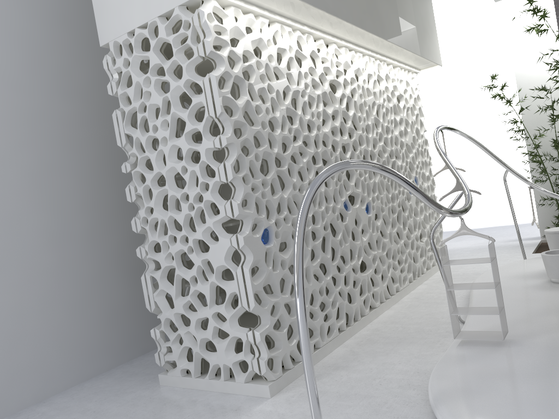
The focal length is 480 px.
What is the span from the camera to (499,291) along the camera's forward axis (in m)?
3.62

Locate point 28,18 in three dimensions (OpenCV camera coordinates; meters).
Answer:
(-2.54, -1.93, 4.90)

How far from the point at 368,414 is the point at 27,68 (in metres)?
4.46

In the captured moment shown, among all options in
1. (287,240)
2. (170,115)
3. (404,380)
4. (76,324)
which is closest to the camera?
(404,380)

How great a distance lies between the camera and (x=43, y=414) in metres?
4.18

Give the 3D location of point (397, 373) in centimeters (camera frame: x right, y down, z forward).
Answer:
(92, 128, 376)

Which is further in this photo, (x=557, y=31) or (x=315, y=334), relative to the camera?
(x=557, y=31)

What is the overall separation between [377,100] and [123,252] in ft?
12.1

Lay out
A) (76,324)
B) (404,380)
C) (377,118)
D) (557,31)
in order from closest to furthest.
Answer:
(404,380), (76,324), (377,118), (557,31)

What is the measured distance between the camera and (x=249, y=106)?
3989mm

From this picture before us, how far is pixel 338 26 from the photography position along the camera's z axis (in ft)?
16.5

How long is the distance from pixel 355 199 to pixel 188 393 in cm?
269

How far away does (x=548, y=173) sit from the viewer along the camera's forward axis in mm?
8383

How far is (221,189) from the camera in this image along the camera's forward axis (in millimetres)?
4965

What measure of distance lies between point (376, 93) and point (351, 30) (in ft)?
3.92

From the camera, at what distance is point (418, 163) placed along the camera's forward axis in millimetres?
7326

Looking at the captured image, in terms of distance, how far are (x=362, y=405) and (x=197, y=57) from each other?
2824 mm

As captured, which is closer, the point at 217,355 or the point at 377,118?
the point at 217,355

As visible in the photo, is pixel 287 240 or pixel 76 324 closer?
pixel 287 240

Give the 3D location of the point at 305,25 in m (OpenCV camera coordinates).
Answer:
(0.26, -1.83, 4.82)

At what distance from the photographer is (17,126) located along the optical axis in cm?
467

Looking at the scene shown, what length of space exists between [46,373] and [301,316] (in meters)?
3.17

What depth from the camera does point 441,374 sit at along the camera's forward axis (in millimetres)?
3250
